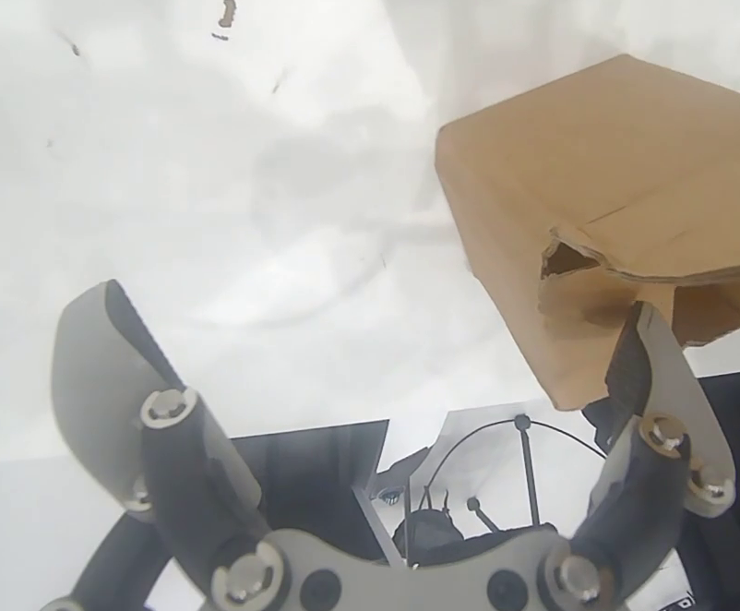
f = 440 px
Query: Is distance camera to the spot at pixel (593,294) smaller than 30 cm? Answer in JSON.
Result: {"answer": true}
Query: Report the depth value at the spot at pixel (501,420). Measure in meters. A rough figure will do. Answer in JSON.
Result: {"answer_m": 1.64}
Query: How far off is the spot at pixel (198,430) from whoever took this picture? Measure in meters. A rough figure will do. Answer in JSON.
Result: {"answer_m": 0.08}
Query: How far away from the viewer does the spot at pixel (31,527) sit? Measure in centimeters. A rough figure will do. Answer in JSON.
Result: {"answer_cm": 150}
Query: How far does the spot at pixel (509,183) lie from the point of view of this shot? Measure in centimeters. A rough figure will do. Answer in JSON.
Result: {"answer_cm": 11}
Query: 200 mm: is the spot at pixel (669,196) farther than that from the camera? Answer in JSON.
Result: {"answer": false}
